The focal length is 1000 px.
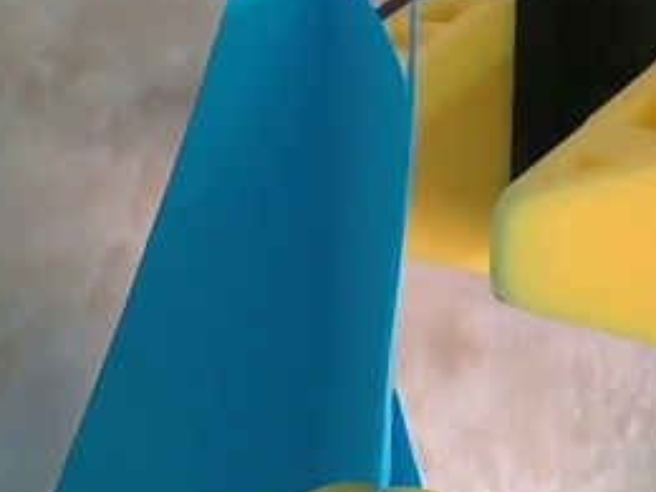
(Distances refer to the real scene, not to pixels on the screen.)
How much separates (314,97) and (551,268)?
0.045m

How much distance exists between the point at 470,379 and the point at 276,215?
0.652ft

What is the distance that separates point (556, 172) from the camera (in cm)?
11.2

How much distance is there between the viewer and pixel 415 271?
12.22 inches

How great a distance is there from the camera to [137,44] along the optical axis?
23.3 centimetres

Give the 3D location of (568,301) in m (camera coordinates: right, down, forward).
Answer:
(0.028, 0.006, 0.115)

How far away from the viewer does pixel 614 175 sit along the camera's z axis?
109 millimetres

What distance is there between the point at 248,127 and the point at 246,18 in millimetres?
18

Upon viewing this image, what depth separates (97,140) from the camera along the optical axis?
21.7cm

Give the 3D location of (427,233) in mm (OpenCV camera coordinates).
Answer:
(17, -2, 171)

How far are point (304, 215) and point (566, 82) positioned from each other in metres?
0.075

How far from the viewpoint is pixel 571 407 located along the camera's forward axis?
37.4 cm

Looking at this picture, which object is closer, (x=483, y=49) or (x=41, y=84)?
(x=483, y=49)

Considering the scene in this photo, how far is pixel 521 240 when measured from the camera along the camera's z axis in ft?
0.369

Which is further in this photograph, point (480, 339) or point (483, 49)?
point (480, 339)

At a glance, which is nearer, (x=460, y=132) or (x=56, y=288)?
(x=460, y=132)

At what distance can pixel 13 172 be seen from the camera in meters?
0.199
